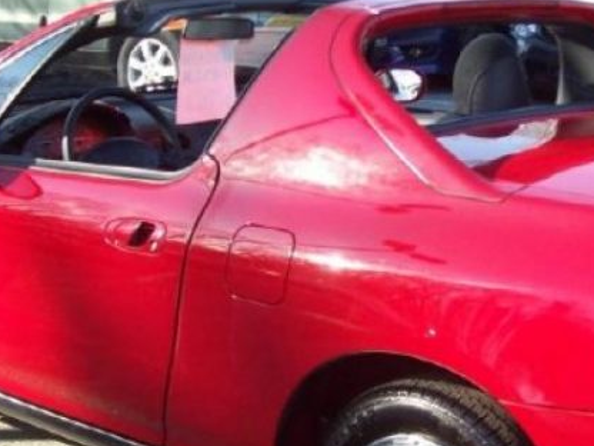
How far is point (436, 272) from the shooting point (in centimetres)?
291

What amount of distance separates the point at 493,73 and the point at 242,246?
107cm

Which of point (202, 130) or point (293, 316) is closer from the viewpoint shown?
point (293, 316)

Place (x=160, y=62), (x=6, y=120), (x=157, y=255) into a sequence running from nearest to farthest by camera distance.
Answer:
(x=157, y=255) → (x=6, y=120) → (x=160, y=62)

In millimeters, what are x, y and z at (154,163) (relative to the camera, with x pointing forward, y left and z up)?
(4157, 438, 183)

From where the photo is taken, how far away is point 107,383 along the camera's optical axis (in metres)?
3.69

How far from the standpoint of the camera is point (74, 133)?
164 inches

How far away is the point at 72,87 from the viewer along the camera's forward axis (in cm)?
497

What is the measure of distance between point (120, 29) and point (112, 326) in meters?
0.97

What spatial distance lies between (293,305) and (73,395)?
37.5 inches

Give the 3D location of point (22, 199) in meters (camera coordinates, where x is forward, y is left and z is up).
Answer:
(3.85, 0.78, 0.07)

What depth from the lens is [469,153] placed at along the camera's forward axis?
11.0 ft

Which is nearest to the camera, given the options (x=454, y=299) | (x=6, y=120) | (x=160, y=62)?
(x=454, y=299)

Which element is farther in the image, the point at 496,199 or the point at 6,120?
the point at 6,120

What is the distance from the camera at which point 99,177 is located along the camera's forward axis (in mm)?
3720

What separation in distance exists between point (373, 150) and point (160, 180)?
67 centimetres

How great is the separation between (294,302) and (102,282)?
2.28 feet

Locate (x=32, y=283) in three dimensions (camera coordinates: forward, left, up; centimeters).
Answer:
(383, 75, -17)

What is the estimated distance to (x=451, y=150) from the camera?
334cm

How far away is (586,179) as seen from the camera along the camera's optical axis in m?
3.10

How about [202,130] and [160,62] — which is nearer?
[202,130]

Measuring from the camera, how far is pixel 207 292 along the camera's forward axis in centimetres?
334

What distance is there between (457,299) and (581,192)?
0.39 meters
